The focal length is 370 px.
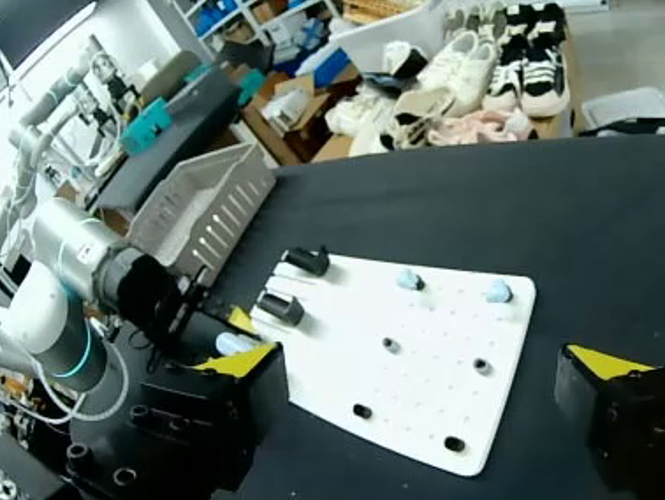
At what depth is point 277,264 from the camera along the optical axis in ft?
1.56

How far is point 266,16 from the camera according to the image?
11.420 feet

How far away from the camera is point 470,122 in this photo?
0.70 m

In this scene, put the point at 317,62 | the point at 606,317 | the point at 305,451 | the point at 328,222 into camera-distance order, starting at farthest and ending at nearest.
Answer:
the point at 317,62 > the point at 328,222 > the point at 305,451 > the point at 606,317

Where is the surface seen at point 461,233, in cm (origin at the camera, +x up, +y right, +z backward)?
(1.5, 12.1, -33.5)

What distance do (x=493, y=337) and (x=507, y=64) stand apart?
79.0cm

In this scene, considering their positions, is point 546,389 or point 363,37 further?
point 363,37

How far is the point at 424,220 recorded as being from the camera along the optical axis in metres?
0.37

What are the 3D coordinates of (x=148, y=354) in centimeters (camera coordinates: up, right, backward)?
(-17.2, -30.8, -54.2)

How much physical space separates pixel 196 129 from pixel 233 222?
1037 mm

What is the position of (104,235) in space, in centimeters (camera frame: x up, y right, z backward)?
(0.9, -26.3, -36.6)

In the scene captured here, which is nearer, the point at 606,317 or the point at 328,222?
the point at 606,317

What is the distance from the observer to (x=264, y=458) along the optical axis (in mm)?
314

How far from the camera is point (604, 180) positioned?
0.27 m

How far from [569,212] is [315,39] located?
3628mm

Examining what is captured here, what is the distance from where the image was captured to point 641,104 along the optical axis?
1046 millimetres

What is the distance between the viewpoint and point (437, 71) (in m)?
0.87

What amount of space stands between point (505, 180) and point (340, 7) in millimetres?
3553

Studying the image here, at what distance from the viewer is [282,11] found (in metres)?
3.44

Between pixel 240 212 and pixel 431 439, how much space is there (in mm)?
443

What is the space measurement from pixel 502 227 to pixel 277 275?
265 millimetres

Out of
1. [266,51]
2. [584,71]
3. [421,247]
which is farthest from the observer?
[266,51]

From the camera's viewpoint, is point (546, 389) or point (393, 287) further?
point (393, 287)
